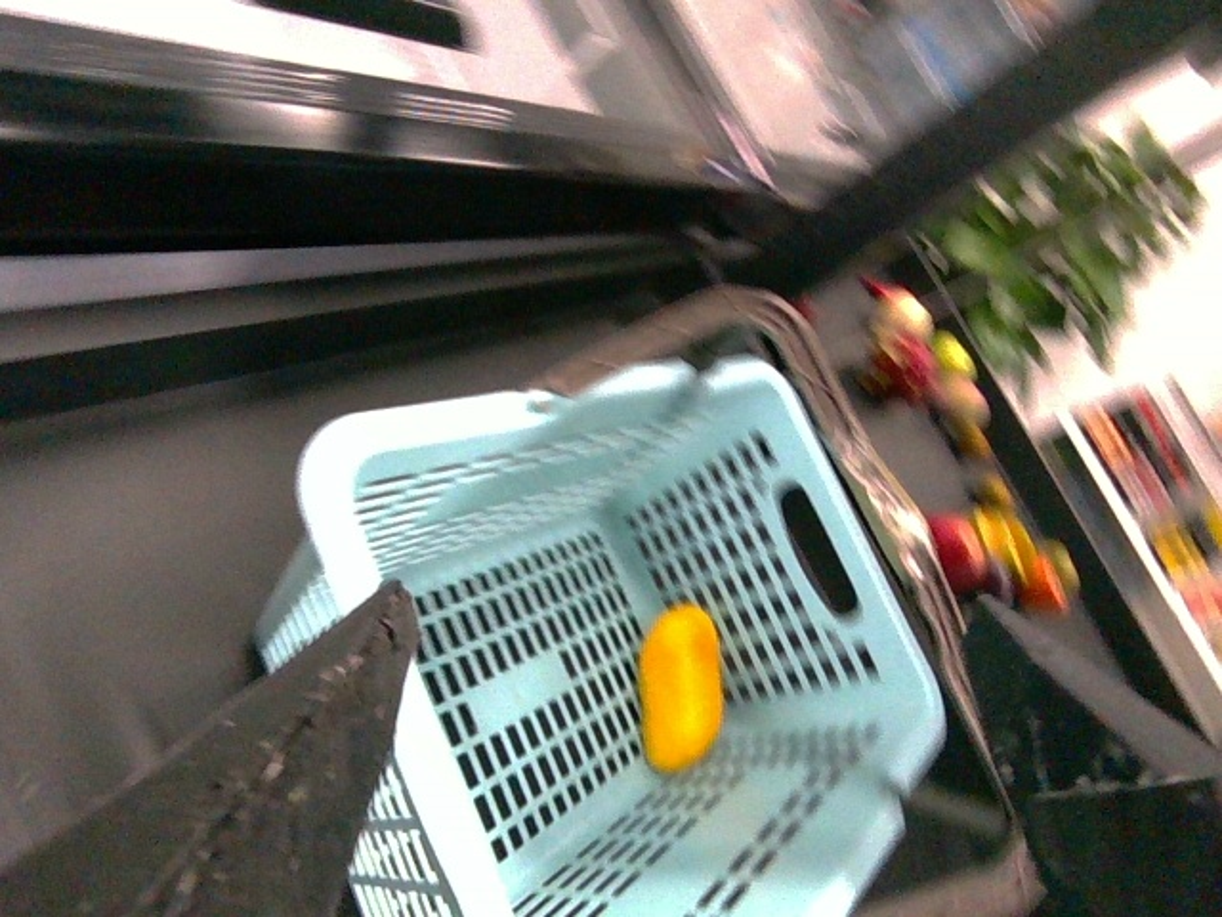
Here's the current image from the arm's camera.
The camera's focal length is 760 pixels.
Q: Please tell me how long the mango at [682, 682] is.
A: 123 millimeters
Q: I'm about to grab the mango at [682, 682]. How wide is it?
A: 66 millimeters
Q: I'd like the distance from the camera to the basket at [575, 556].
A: 599 millimeters
